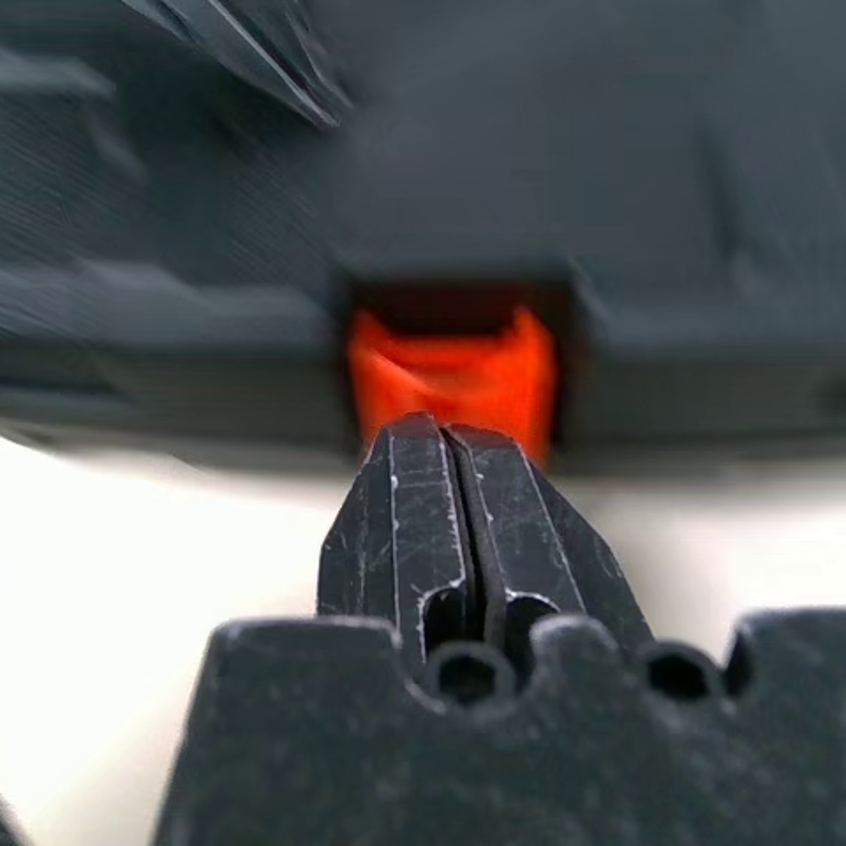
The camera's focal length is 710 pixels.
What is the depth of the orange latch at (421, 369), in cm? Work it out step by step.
True size ≈ 3.3 cm
Endpoints: (347, 360), (557, 388)
Size in pixels = sqrt((557 - 347)^2 + (388 - 360)^2) = 212 px
Depth = focal length * true size / size in pixels = 710 * 3.3 / 212 = 11.1 cm
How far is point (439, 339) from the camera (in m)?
0.105
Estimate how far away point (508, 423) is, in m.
0.104
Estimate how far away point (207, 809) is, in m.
0.041
